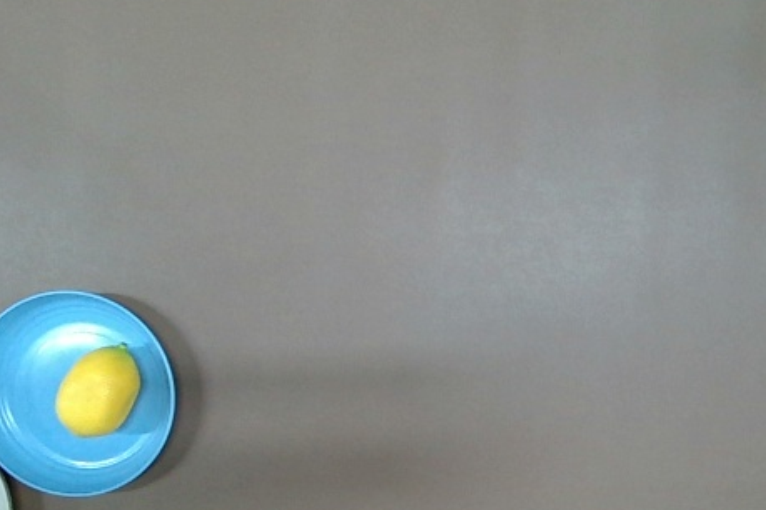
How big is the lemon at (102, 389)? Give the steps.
Actual span ~ 8.1 cm
Edge pixels: (66, 426), (132, 360)
Span in pixels = sqrt((132 - 66)**2 + (426 - 360)**2) = 93 px
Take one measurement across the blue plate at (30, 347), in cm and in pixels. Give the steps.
Actual span ~ 19.8 cm
Edge pixels: (70, 292), (70, 495)
Span in pixels = 495 - 292 = 203 px
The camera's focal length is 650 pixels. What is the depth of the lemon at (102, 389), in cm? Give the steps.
Distance = focal length * actual span / span in pixels = 650 * 8.1 / 93 = 56.6 cm
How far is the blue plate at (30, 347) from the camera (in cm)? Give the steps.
Distance = focal length * actual span / span in pixels = 650 * 19.8 / 203 = 63.4 cm
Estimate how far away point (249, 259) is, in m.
0.632
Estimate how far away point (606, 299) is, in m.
0.629
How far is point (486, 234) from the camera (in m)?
0.626
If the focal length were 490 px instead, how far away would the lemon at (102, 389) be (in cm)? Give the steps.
Distance = focal length * actual span / span in pixels = 490 * 8.1 / 93 = 42.7 cm
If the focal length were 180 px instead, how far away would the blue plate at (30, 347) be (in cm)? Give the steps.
Distance = focal length * actual span / span in pixels = 180 * 19.8 / 203 = 17.6 cm
